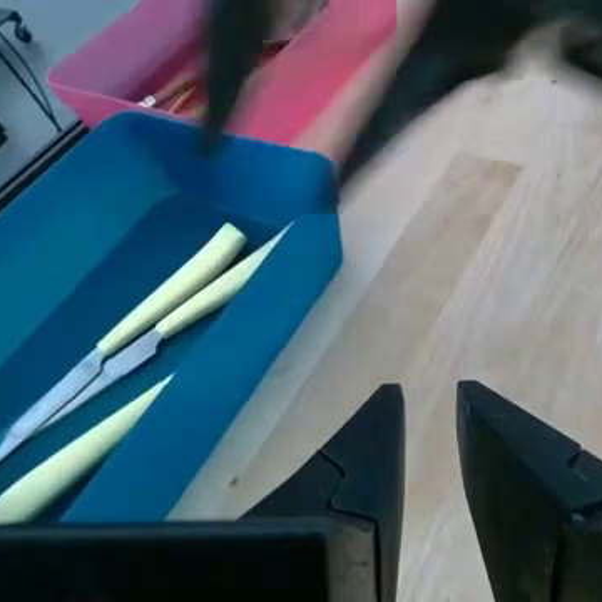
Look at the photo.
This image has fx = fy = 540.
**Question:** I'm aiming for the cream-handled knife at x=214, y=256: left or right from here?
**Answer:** Left.

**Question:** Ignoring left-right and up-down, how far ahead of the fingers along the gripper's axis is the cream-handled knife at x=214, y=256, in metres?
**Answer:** 0.232 m.

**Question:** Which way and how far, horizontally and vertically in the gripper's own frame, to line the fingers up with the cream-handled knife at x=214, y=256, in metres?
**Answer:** 0.110 m left, then 0.031 m down.

